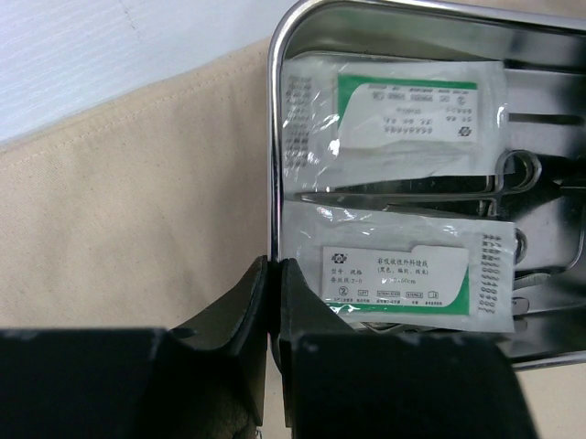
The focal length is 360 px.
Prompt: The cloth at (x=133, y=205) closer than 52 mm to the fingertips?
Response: nope

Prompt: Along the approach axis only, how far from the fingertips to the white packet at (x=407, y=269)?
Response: about 1.9 cm

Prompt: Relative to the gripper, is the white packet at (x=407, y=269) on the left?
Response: nope

